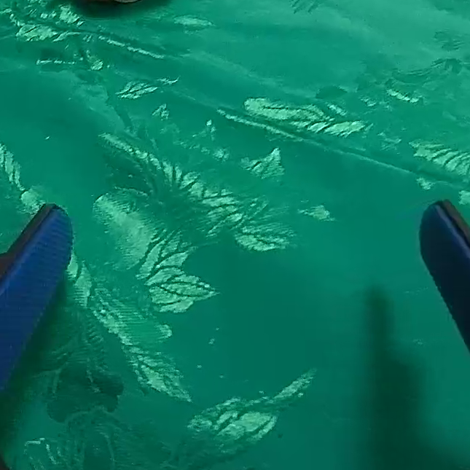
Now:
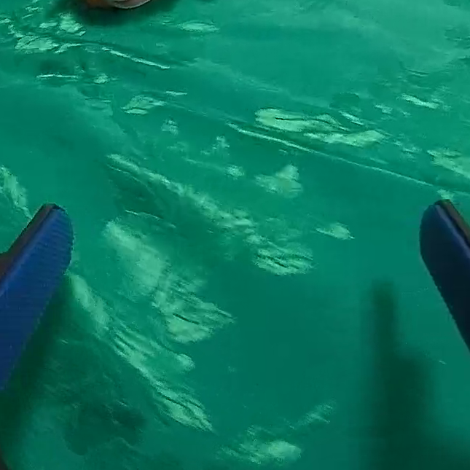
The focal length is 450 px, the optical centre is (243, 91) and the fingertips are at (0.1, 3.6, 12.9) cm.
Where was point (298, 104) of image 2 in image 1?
[286, 95]
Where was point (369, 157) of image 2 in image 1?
[353, 146]
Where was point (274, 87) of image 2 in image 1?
[263, 79]
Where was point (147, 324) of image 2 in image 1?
[131, 295]
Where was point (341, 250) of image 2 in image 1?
[323, 230]
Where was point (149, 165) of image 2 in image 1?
[140, 146]
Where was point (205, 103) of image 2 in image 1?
[197, 91]
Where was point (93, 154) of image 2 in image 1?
[87, 134]
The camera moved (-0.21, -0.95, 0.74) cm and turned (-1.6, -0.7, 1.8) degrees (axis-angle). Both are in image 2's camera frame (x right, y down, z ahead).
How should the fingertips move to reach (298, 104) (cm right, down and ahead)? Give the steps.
Same point in image 1: (286, 95)
Lens distortion: small
Corrected for the turn = (286, 95) rotated by (1.6, 0.7, -1.8) degrees = (291, 81)
Shift in y = 81 - 104 = -23 px
Pixels from centre = 81 - 91 = -10 px
Depth = (focal length × move down - pixels from centre × move ahead) / shift = (450 × (-0.95) - (-10) × 0.74) / (-23) = (-427.5 - (-7.4)) / (-23) = -420.1 / (-23) = 18.3 cm
Right of the camera = (x - centre x) × depth / focal length = (298 - 243) × 18.3 / 450 = 2.2 cm
Down from the camera = (y - centre y) × depth / focal length = (104 - 91) × 18.3 / 450 = 0.5 cm
From the fingertips = (right, down, depth) - fingertips = (2.2, 0.5, 18.3) - (0.1, 3.6, 12.9) = (2.1, -3.1, 5.4) cm
Between the fingers? no
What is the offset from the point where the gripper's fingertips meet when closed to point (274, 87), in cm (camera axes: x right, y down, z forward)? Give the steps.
Same point in image 1: (263, 79)
Lens distortion: small
Corrected for the turn = (263, 79) rotated by (1.6, 0.7, -1.8) degrees = (268, 66)
Shift in y = 66 - 87 = -21 px
Pixels from centre = 66 - 91 = -25 px
Depth = (focal length × move down - pixels from centre × move ahead) / shift = (450 × (-0.95) - (-25) × 0.74) / (-21) = (-427.5 - (-18.5)) / (-21) = -409 / (-21) = 19.5 cm
Right of the camera = (x - centre x) × depth / focal length = (274 - 243) × 19.5 / 450 = 1.3 cm
Down from the camera = (y - centre y) × depth / focal length = (87 - 91) × 19.5 / 450 = -0.2 cm
From the fingertips = (right, down, depth) - fingertips = (1.3, -0.2, 19.5) - (0.1, 3.6, 12.9) = (1.2, -3.8, 6.6) cm
Between the fingers? no
